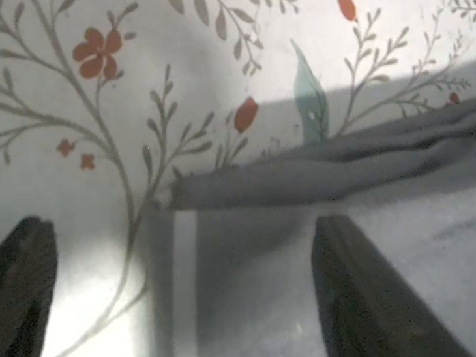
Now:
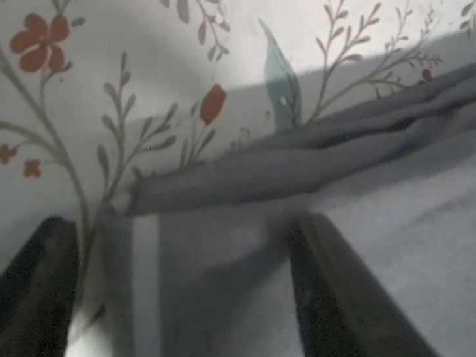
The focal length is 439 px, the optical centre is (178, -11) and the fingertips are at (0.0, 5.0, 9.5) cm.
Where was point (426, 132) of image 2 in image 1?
[449, 153]
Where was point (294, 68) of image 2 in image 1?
[322, 85]
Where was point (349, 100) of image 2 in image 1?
[375, 118]
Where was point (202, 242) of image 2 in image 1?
[234, 238]
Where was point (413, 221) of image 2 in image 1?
[433, 236]
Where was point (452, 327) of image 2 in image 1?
[472, 342]
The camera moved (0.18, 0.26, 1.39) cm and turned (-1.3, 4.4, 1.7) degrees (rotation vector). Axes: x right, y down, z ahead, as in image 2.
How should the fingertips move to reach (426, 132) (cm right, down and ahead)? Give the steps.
In image 1: (449, 153)
Lens distortion: small
Corrected for the turn = (449, 153) rotated by (1.3, -4.4, -1.7) degrees = (407, 128)
Shift in x = 407 - 426 = -19 px
Pixels from centre = 407 - 178 = 229 px
Depth = (focal length × move right - pixels from centre × move ahead) / shift = (439 × 0.18 - 229 × 1.39) / (-19) = (79.02 - 318.31) / (-19) = -239.29 / (-19) = 12.6 cm
Right of the camera ≈ 7.1 cm
Down from the camera ≈ 3.9 cm
Offset = (right, down, depth) - fingertips = (7.1, 3.9, 12.6) - (0.0, 5.0, 9.5) = (7.1, -1.1, 3.1) cm
Is that point where the fingertips would close? no
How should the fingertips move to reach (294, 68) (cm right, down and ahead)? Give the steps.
In image 1: (322, 85)
Lens distortion: small
Corrected for the turn = (322, 85) rotated by (1.3, -4.4, -1.7) degrees = (287, 69)
Shift in x = 287 - 294 = -7 px, too small to triangulate
Estimated depth ≈ 13.2 cm
Right of the camera ≈ 3.5 cm
Down from the camera ≈ 2.2 cm
Offset = (right, down, depth) - fingertips = (3.5, 2.2, 13.2) - (0.0, 5.0, 9.5) = (3.5, -2.8, 3.7) cm
Is that point where the fingertips would close? no
